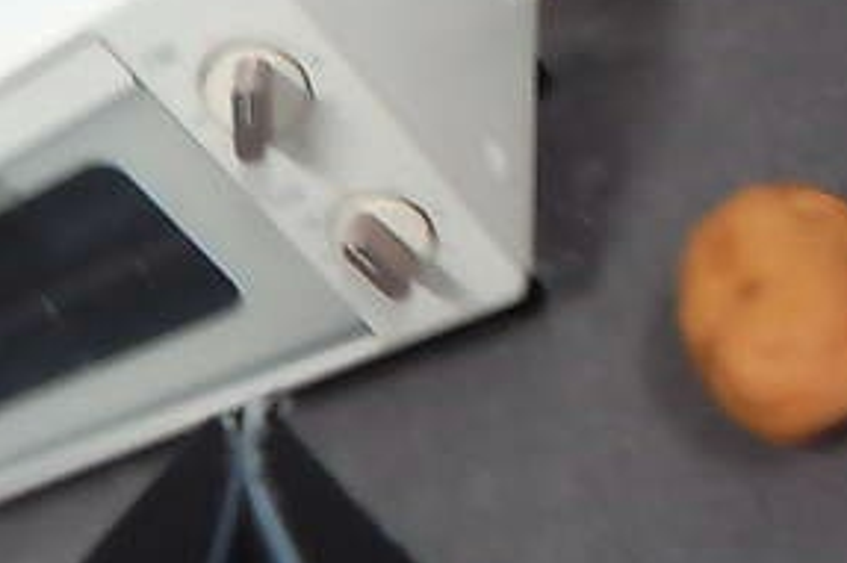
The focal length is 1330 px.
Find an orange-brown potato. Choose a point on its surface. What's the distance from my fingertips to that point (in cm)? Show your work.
Where the fingertips would meet: pixel (252, 446), depth ≈ 13.4 cm
Orange-brown potato: pixel (792, 299), depth ≈ 36.9 cm
Ahead = object depth − fingertip depth = 36.9 − 13.4 = 23.5 cm
Right of the fingertips ≈ 14.9 cm
Down from the fingertips ≈ 0.4 cm
Straight-line distance = √(ahead² + right² + down²) = √(23.5² + 14.9² + 0.4²) = 27.8 cm
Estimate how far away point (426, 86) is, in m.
0.468
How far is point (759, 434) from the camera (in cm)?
38.4
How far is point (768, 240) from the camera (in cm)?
38.6
